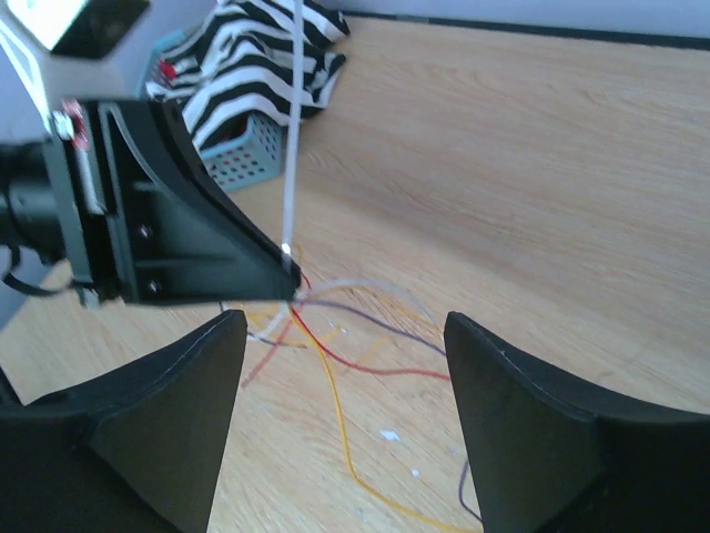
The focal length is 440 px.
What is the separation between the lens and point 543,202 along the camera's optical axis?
0.399 meters

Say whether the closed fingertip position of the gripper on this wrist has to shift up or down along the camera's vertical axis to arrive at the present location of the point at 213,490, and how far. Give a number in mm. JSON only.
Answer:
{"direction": "down", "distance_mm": 41}

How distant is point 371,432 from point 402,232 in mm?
195

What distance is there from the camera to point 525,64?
1.568 feet

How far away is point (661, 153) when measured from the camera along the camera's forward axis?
1.229ft

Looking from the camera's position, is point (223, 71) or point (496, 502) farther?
point (223, 71)

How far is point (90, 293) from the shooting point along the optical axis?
0.675 feet

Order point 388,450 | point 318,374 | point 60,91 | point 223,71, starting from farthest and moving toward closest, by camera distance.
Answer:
point 223,71, point 318,374, point 388,450, point 60,91

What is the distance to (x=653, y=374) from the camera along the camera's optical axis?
308 millimetres

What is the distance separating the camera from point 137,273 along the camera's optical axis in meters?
0.215

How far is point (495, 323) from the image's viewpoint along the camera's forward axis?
1.210 ft

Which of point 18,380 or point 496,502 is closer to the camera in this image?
point 496,502

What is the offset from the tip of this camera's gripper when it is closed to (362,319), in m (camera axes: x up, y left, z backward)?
(-0.030, -0.010, -0.272)

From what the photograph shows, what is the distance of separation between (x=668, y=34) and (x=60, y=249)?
571 mm

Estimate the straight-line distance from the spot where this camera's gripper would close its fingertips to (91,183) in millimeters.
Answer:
137

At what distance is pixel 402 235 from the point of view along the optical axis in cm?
44.5

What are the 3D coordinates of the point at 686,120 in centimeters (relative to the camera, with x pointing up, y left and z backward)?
(13.1, -28.9, -37.9)

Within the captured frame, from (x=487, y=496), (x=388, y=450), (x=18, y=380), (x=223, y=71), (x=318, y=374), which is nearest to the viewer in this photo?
(x=487, y=496)

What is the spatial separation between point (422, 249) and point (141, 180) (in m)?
0.280

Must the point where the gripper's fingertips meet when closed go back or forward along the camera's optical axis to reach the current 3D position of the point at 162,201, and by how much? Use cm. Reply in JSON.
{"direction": "forward", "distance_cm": 6.1}

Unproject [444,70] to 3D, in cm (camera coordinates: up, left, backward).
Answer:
(24.0, -10.5, -52.4)

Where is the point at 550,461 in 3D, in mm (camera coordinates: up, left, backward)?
(-32, -32, -72)

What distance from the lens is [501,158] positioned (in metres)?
0.438

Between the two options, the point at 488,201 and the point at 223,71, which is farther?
the point at 223,71

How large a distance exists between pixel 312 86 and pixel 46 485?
60.6 centimetres

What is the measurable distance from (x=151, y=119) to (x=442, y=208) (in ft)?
0.969

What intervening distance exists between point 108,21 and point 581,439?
238 millimetres
